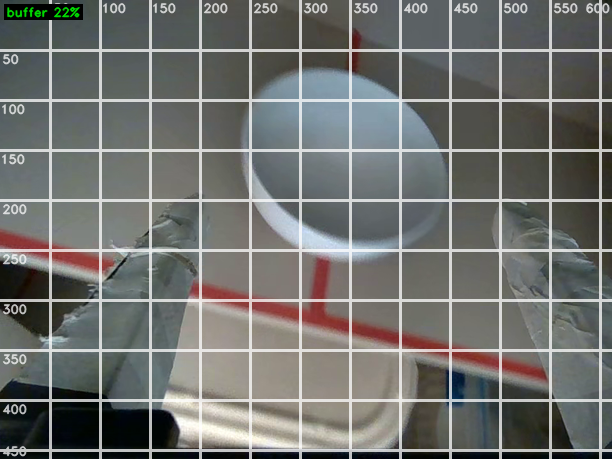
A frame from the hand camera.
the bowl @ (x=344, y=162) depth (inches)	10.7
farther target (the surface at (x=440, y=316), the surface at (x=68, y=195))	surface at (x=440, y=316)
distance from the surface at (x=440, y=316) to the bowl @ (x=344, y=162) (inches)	4.6
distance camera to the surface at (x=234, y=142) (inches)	10.8
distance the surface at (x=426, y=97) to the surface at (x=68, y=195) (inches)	10.9
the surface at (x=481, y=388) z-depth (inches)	18.7
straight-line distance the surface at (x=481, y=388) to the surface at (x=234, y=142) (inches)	15.9
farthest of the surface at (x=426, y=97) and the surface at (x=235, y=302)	surface at (x=426, y=97)
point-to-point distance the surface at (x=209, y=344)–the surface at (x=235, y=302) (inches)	4.2
